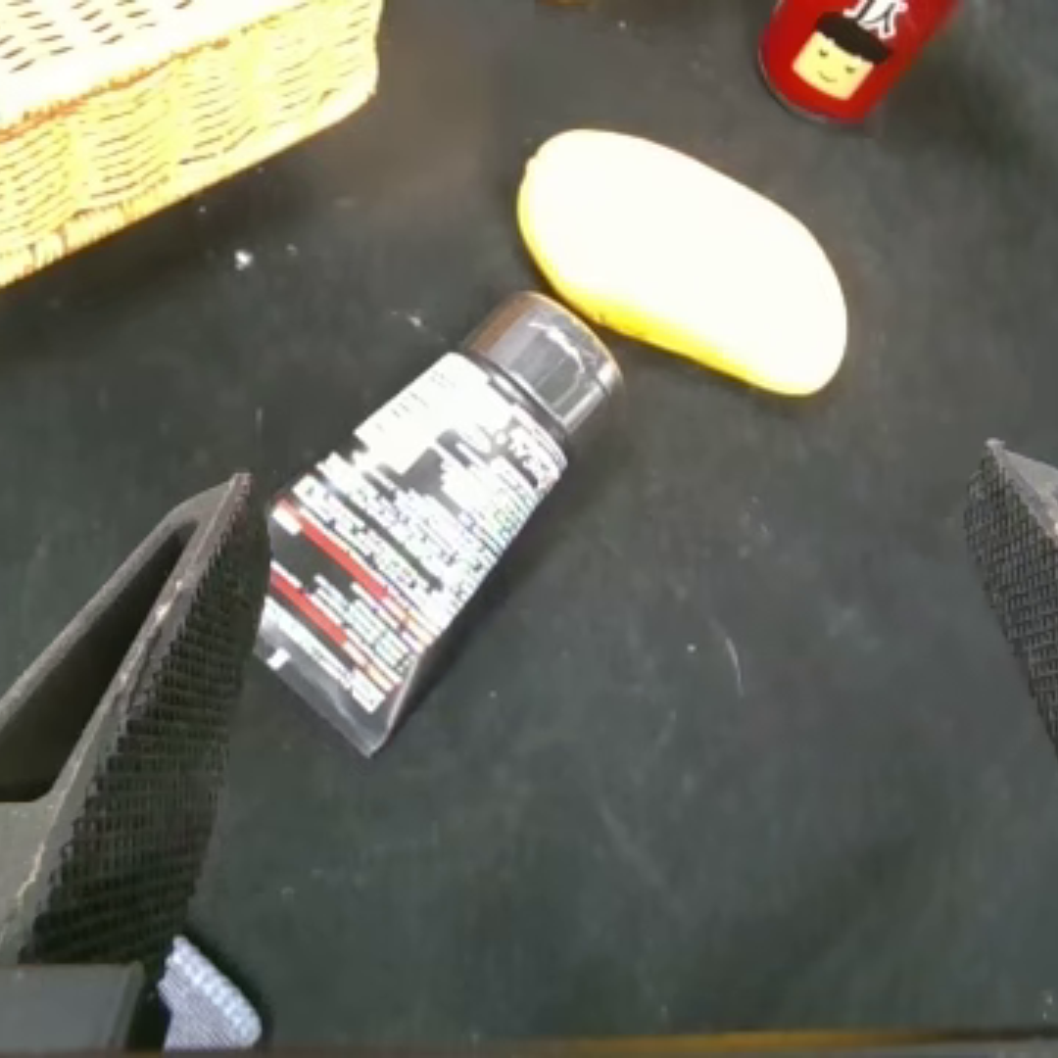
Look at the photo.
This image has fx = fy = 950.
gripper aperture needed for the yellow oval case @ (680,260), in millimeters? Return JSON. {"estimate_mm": 61}
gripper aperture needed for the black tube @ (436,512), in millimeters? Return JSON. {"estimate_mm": 54}
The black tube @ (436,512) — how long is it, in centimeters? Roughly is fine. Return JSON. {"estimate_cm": 13}
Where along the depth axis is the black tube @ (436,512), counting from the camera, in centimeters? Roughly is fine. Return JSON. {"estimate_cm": 26}
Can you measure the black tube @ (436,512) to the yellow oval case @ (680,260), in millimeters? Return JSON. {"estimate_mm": 115}
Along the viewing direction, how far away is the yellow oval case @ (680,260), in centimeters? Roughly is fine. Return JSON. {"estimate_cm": 30}
